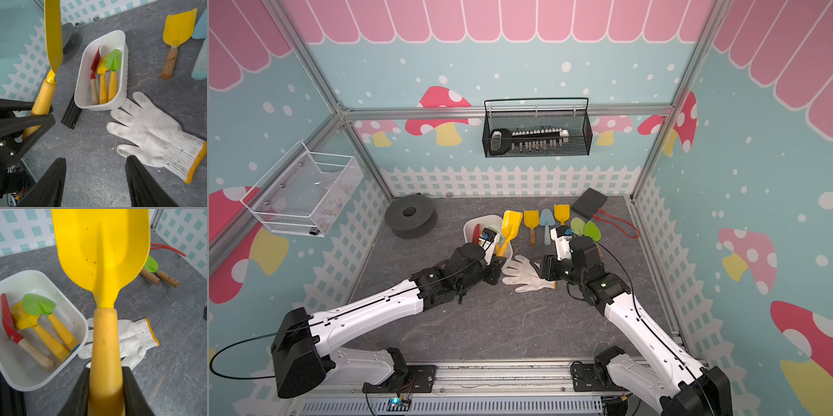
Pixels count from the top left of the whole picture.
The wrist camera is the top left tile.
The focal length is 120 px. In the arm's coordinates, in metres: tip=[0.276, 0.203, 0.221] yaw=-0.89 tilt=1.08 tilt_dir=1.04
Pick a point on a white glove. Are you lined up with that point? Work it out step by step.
White glove: pixel (153, 136)
Spot straight below the gripper: (150, 168)
Gap right in the picture: about 0.022 m
Gap up in the picture: about 0.058 m
Picture right, in the arm's axes = (cos(yaw), sin(yaw)) = (cos(-0.89), sin(-0.89)) = (0.629, -0.777)
Picture up, in the arm's axes = (-sin(yaw), cos(yaw)) = (0.777, 0.629)
Move = gap right * picture right + gap up * picture up = 0.022 * (0.629, -0.777) + 0.058 * (0.777, 0.629) = (0.059, 0.019) m
New position = tip + move = (0.276, 0.203) + (0.059, 0.019) = (0.335, 0.222) m
Distance to move = sqrt(0.059^2 + 0.019^2) = 0.062 m
Lined up (within 0.02 m)? 0.062 >= 0.02, so no
